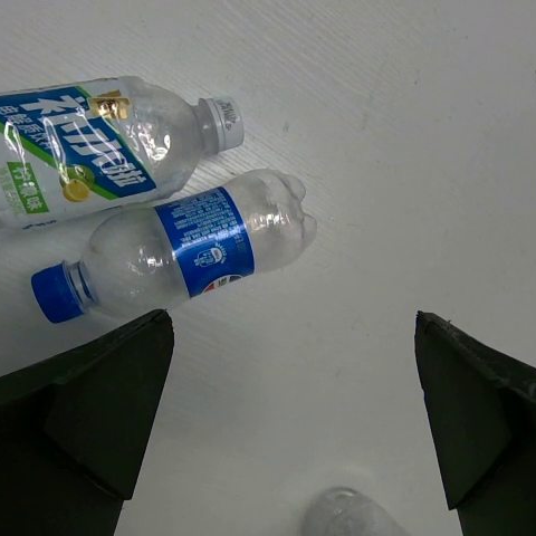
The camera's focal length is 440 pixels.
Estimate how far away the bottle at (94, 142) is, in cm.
20.4
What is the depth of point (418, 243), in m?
0.367
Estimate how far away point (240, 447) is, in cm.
32.2
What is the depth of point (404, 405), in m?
0.380
